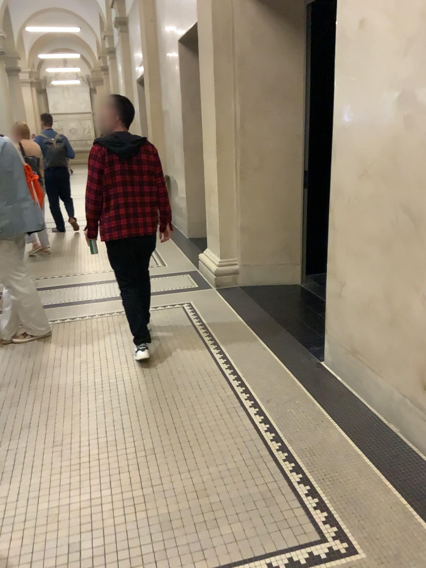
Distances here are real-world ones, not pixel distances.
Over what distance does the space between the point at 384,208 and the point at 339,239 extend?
1.54 ft

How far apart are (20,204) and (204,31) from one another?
2366 millimetres

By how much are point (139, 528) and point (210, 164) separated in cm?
346

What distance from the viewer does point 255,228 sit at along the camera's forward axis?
15.2ft

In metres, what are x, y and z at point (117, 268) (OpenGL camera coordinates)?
(-0.66, 0.10, -3.25)

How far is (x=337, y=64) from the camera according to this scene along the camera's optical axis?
8.28ft

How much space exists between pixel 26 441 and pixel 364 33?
2.66 m

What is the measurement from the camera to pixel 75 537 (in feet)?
6.10

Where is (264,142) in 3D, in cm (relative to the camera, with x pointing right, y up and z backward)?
(47, 130, -440)

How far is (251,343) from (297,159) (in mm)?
1948

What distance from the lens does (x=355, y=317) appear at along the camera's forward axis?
8.85 feet

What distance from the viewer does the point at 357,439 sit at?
2.37m

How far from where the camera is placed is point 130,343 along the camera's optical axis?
140 inches

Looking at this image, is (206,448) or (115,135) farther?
(115,135)

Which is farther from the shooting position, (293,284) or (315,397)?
(293,284)

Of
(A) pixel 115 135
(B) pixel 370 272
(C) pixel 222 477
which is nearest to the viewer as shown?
(C) pixel 222 477

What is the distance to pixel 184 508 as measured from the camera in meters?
1.98

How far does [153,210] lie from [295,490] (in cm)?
199

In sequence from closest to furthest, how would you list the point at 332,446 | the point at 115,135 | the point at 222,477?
the point at 222,477 → the point at 332,446 → the point at 115,135

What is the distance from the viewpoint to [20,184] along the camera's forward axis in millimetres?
3432

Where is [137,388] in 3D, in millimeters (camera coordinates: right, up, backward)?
(-474, -657, -2938)

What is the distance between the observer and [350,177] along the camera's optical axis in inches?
101

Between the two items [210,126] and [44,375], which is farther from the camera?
[210,126]
